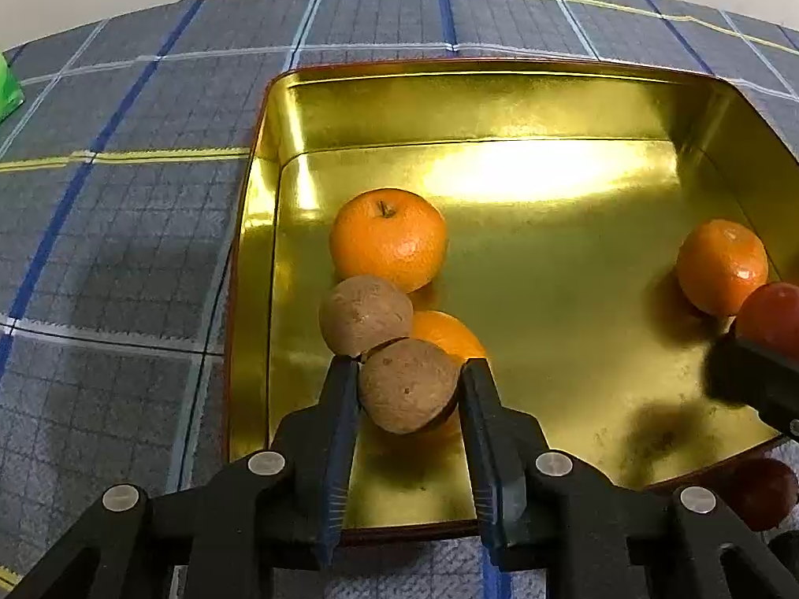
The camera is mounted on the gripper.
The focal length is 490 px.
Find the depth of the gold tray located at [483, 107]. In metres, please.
0.222 m.
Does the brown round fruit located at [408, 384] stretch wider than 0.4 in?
Yes.
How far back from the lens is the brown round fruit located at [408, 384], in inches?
4.2 in.
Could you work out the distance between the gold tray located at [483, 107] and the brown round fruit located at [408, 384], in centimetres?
15.4 cm.
